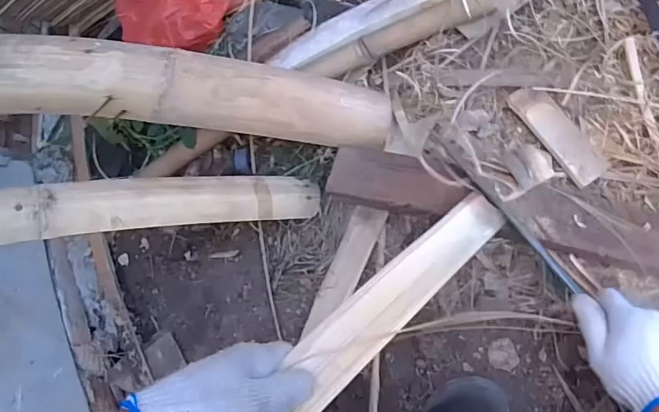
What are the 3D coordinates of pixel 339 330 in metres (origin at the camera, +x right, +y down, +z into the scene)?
(0.006, 0.097, 0.394)

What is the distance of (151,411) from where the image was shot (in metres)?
0.275

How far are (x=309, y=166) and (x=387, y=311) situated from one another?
290 millimetres

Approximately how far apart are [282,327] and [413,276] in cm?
24.7

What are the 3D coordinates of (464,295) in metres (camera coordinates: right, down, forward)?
(0.153, 0.102, 0.555)

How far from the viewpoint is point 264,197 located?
591mm

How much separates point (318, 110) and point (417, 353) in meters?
0.314

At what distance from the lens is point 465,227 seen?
484mm

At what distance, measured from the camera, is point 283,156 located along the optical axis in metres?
0.685

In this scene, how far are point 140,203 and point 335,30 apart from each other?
326 millimetres

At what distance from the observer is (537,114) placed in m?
0.559

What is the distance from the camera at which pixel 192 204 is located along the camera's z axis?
0.525 meters

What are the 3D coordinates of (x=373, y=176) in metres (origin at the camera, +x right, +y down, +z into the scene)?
(0.050, -0.034, 0.585)

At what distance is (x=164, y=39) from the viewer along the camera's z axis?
2.229ft

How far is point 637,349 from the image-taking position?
37.9cm

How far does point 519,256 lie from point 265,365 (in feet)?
1.091

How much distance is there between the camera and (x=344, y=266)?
60.8cm
